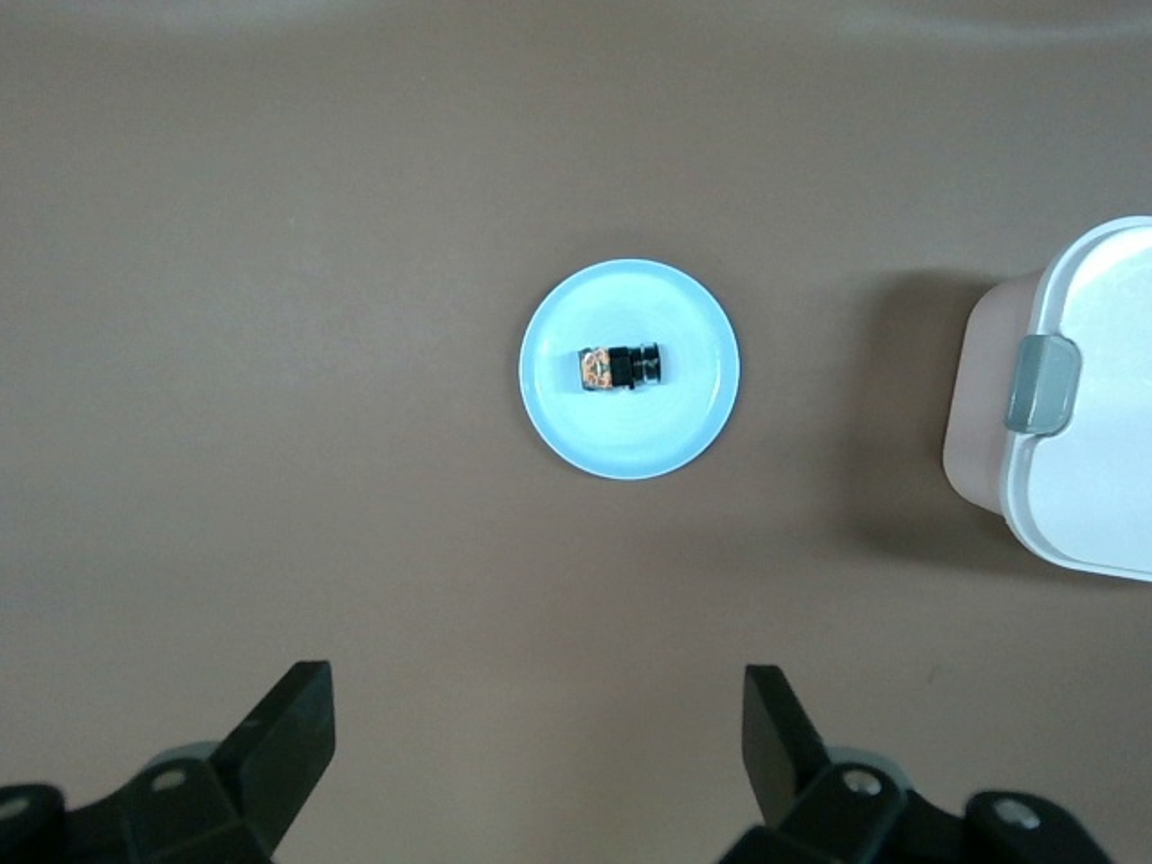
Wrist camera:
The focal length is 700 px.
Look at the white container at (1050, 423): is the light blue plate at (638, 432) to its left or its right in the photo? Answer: left
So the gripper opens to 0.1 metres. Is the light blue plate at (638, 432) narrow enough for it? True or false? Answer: False.
